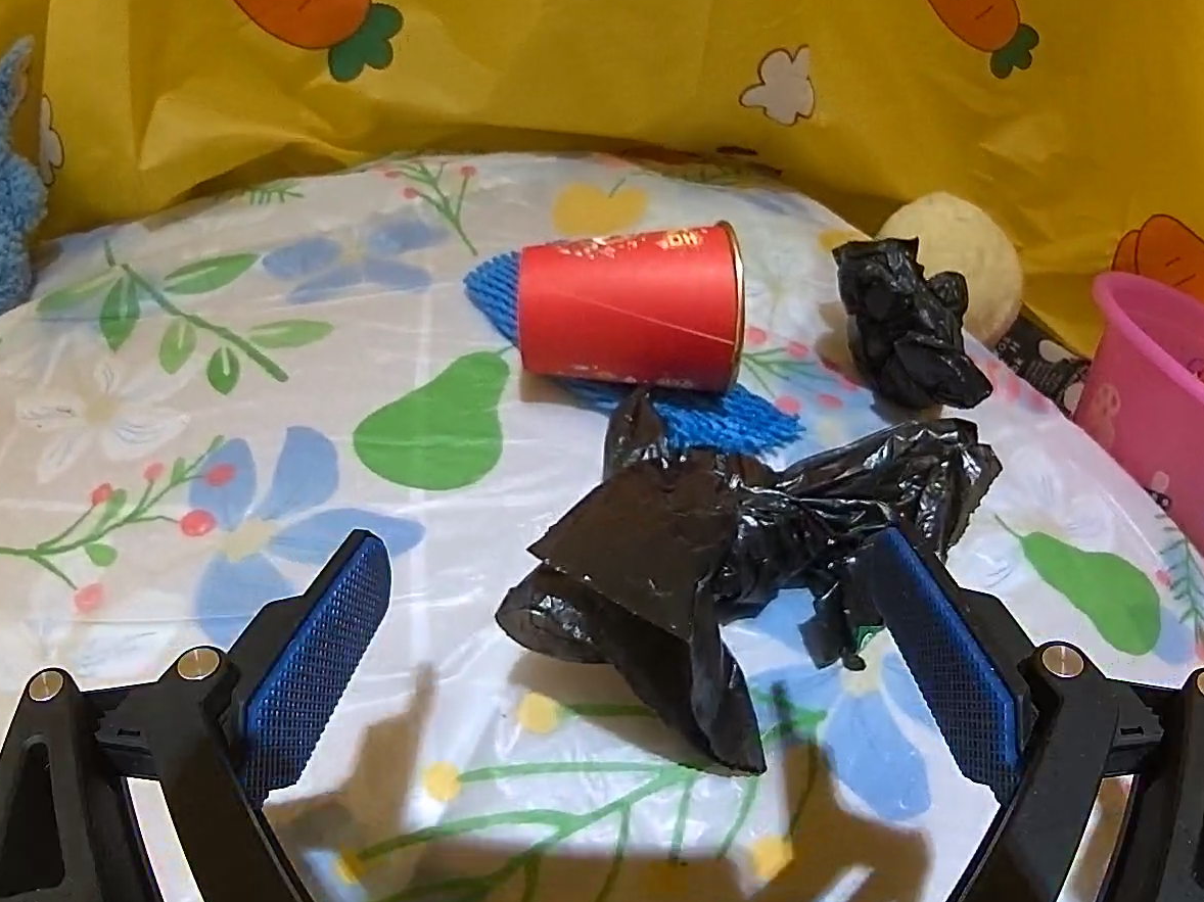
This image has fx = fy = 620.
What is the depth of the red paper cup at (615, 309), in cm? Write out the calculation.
Real size: about 8.4 cm
Opposite edges: (517, 312), (744, 307)
Size in the image = sqrt((744 - 517)^2 + (312 - 307)^2) = 227 px
Depth = focal length * real size / size in the image = 620 * 8.4 / 227 = 22.9 cm
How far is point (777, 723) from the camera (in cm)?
15.5
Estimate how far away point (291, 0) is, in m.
0.337
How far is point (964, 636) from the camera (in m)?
0.074
